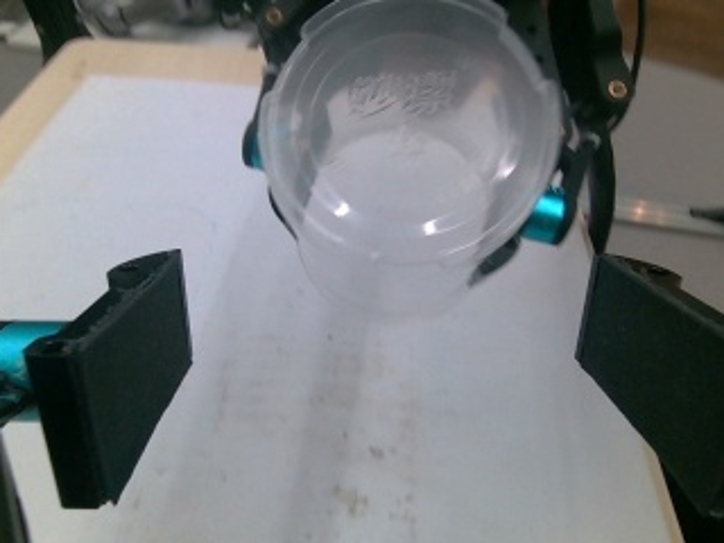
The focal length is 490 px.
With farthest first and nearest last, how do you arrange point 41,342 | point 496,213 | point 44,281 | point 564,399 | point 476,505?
point 44,281, point 564,399, point 476,505, point 496,213, point 41,342

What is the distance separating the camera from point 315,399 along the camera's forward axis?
1.019ft

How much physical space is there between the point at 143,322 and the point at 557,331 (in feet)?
1.076

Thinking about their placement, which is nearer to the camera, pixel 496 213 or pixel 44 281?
pixel 496 213

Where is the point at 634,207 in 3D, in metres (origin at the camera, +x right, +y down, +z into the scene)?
(0.736, -0.174, 1.356)

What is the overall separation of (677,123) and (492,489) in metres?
1.749

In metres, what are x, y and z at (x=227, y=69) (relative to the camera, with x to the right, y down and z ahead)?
(-0.159, -0.239, 0.572)

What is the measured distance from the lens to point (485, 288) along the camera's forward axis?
0.376 meters

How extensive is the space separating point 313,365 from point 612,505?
193 millimetres

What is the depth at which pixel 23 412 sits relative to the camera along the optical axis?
7.0cm

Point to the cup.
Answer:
(410, 145)

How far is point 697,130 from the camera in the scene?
1.607 metres

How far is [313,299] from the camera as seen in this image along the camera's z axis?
0.359 meters

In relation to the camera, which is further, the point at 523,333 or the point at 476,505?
the point at 523,333

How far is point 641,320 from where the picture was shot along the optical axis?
0.289 feet

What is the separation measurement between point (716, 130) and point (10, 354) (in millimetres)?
1998

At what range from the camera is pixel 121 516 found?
26.0cm

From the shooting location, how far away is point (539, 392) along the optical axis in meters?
0.325
